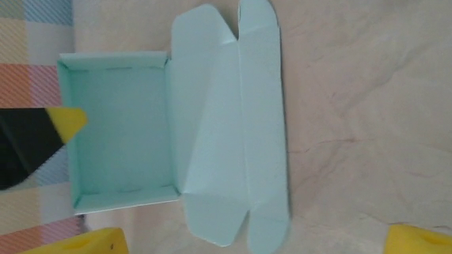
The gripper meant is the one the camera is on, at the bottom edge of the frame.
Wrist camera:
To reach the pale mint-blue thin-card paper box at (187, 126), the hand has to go left.
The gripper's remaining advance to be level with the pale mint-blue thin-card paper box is 222 millimetres.
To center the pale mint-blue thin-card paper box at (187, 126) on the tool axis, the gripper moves 68 millimetres to the left and 72 millimetres down.
